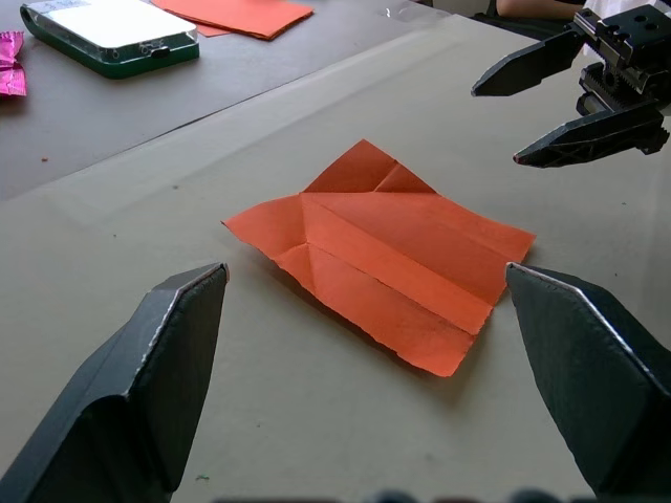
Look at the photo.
The true width of the paper @ (396, 257) is 0.138 m.
The paper @ (396, 257) appears at a camera distance of 0.246 m.
